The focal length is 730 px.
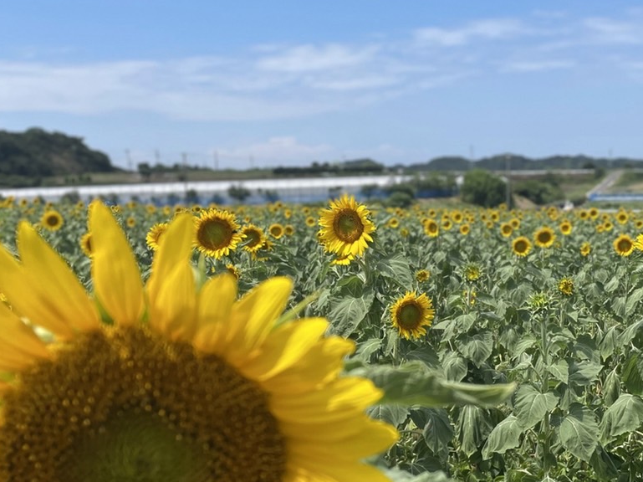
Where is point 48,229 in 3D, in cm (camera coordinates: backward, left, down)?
(-1406, 489, -16)

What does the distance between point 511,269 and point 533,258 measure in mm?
2706

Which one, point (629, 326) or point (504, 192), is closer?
point (629, 326)

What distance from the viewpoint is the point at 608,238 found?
15894mm

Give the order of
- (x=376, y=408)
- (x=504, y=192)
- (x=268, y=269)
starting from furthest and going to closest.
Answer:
1. (x=504, y=192)
2. (x=268, y=269)
3. (x=376, y=408)

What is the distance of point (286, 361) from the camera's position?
89cm

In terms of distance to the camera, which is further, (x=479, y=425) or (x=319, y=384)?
(x=479, y=425)

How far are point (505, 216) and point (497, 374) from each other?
1515 centimetres

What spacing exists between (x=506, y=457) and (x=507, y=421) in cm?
121

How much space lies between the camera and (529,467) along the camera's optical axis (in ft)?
16.3

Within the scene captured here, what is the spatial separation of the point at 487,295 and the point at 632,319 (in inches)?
75.2

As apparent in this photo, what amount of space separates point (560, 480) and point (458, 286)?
658 cm

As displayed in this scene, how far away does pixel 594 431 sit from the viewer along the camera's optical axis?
167 inches

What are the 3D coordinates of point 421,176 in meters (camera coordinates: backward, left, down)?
(-76.71, -10.50, -6.69)

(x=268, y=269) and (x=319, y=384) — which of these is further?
(x=268, y=269)

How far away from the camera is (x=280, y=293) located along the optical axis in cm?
91

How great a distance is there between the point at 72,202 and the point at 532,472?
30626 millimetres

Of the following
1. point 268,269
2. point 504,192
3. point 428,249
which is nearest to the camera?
point 268,269

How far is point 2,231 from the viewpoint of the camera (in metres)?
16.2

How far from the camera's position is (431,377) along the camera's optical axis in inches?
34.2

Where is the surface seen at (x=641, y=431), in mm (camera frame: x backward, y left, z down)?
(-5683, -2627, 1560)

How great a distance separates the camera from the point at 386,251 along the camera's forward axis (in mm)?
7096

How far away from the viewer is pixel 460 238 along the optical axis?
47.8 ft
